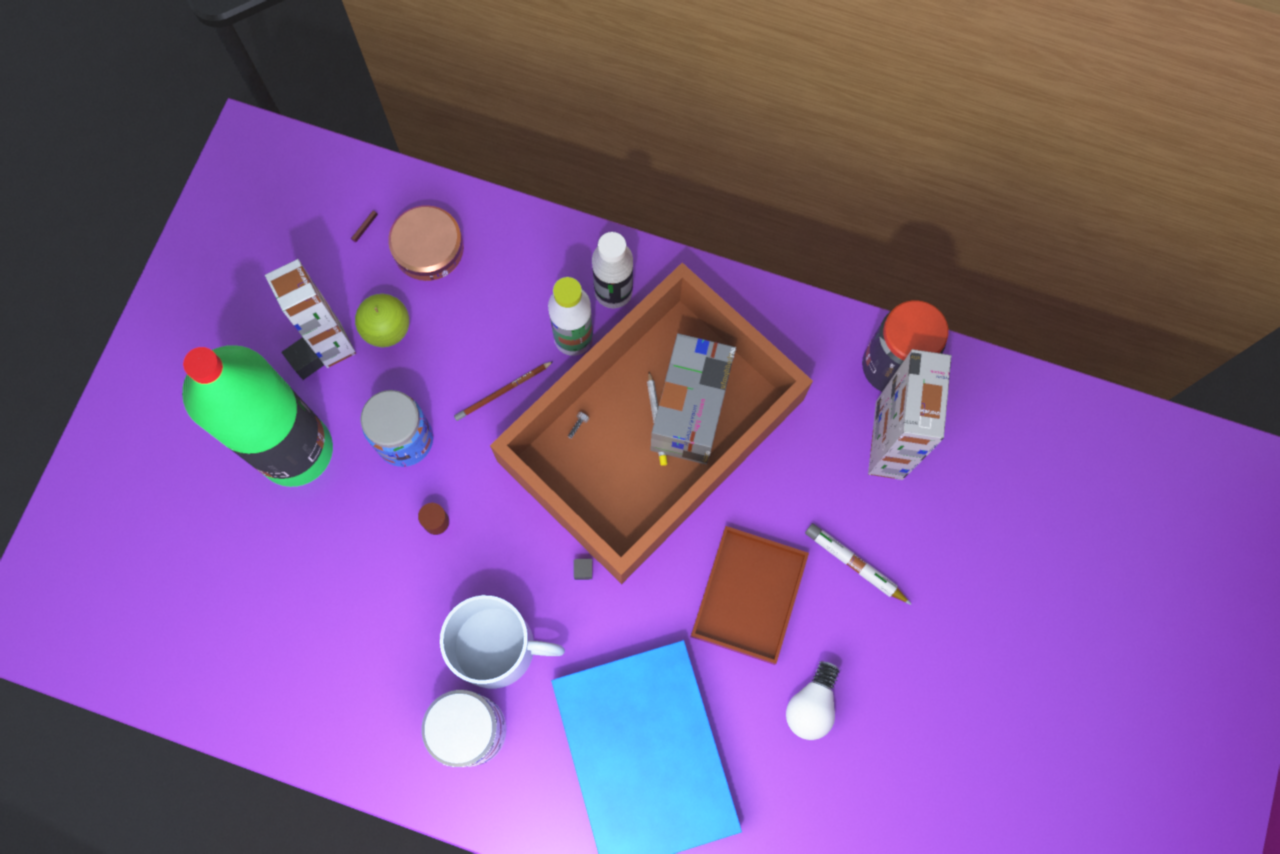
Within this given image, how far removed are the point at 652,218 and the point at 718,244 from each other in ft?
0.404

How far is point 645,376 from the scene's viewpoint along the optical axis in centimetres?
138.8

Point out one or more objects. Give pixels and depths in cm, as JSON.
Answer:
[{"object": "bottle", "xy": [570, 317], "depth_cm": 128.9}]

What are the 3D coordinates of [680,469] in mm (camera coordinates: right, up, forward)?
(46, -48, 1359)

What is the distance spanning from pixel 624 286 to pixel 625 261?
0.049 metres

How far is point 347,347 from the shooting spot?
1.367m

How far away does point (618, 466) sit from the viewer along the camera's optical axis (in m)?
1.360

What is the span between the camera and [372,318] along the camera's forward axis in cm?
134.9

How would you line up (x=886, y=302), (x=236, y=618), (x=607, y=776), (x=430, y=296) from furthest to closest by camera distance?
1. (x=886, y=302)
2. (x=430, y=296)
3. (x=236, y=618)
4. (x=607, y=776)

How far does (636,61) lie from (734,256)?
0.547m

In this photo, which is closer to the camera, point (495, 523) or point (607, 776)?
point (607, 776)

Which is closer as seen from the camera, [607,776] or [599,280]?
[607,776]

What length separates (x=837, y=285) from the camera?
207.2 centimetres

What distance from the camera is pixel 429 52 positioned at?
5.867ft

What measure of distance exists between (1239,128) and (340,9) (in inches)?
67.39

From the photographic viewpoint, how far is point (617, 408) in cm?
137.8

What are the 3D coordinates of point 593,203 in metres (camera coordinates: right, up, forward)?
(-0.081, 0.392, 2.093)

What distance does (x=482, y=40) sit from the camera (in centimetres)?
170.5
